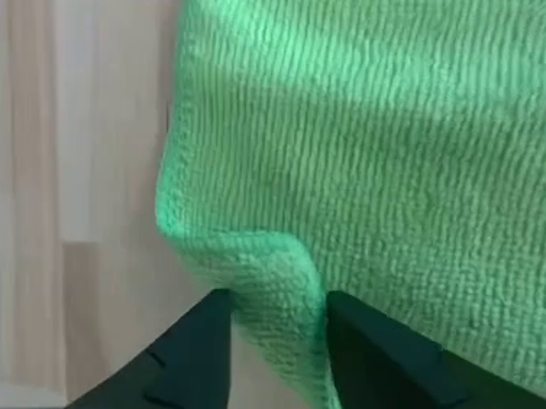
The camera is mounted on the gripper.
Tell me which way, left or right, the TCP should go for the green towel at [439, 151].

right

